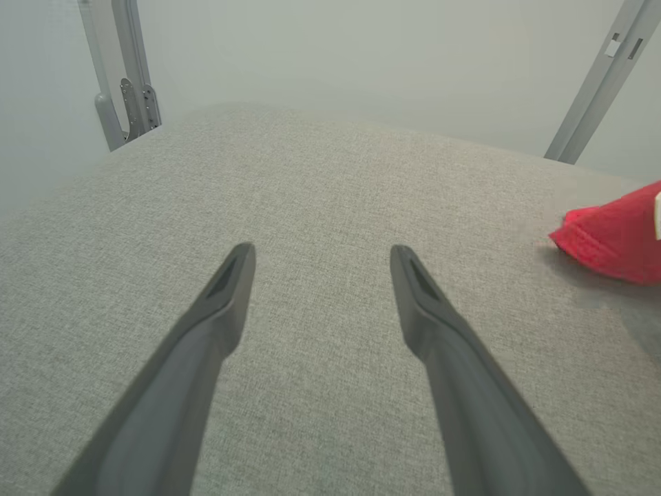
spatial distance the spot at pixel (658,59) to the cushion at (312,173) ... 28 in.
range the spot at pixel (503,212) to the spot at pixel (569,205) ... 3 in.
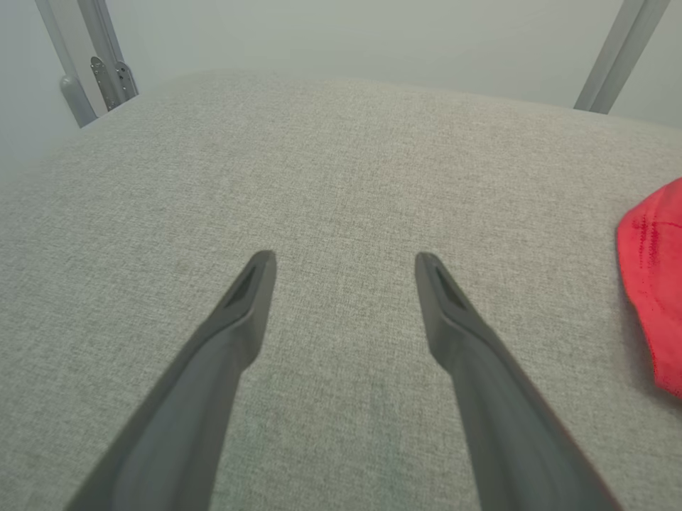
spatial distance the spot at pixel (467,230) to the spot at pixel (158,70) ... 33 in.
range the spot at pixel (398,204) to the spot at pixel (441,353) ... 6 in.
